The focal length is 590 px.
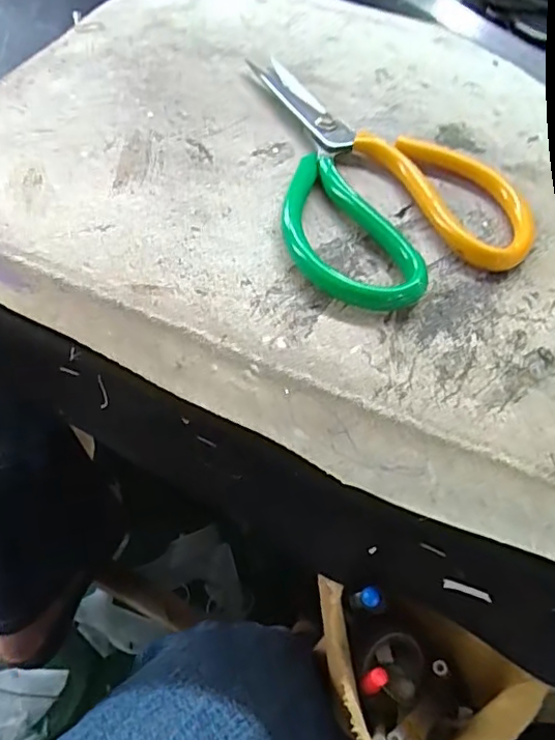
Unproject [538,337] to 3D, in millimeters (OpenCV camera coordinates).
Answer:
(107, -13, 243)

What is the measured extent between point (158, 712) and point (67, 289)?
194 mm

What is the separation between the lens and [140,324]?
0.800ft

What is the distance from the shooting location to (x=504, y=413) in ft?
0.73

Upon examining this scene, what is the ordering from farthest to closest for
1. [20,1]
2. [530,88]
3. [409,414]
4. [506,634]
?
[20,1] → [530,88] → [506,634] → [409,414]

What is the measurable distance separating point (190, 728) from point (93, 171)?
263 millimetres

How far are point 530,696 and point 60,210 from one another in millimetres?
297

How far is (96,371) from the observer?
0.873ft

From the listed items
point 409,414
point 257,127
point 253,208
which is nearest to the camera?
point 409,414

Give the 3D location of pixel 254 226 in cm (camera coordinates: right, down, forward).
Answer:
(-1.1, -6.7, 27.6)

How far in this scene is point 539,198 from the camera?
296mm

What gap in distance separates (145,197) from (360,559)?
0.19 metres

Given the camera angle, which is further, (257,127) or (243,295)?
(257,127)

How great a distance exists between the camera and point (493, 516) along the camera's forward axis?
21.5 centimetres

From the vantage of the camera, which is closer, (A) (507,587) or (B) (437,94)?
(A) (507,587)

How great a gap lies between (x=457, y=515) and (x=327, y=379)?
2.72 inches

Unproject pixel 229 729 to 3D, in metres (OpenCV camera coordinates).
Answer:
(-0.021, 0.160, 0.264)

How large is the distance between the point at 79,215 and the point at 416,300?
0.519 ft

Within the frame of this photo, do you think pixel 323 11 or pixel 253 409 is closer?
pixel 253 409

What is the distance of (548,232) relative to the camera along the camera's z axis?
0.923ft

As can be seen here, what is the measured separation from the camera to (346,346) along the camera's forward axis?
23.7 centimetres

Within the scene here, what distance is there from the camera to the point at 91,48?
13.94 inches

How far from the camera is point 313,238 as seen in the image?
0.27 m
